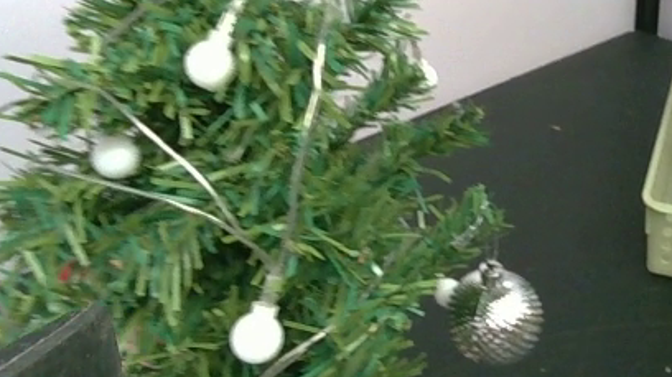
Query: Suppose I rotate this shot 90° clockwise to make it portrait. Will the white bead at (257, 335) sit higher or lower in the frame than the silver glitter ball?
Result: Higher
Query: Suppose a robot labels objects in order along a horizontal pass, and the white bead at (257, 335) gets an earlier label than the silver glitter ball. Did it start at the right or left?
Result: Left
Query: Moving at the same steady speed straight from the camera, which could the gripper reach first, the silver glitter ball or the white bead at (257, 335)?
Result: The white bead
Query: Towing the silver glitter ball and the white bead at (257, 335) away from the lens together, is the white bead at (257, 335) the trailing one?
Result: Yes
